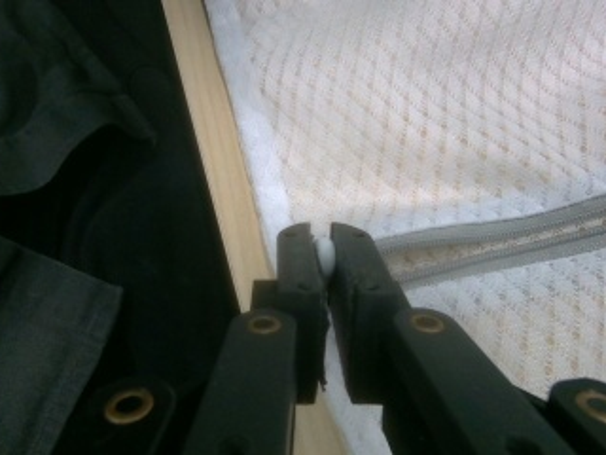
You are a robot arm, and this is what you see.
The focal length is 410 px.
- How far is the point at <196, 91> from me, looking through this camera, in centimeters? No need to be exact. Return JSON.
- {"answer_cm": 15}
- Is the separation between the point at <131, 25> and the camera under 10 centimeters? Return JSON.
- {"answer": false}
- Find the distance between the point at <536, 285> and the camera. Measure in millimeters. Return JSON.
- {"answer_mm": 122}
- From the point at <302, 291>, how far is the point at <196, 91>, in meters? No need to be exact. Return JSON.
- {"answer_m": 0.11}
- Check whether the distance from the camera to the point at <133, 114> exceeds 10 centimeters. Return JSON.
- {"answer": true}
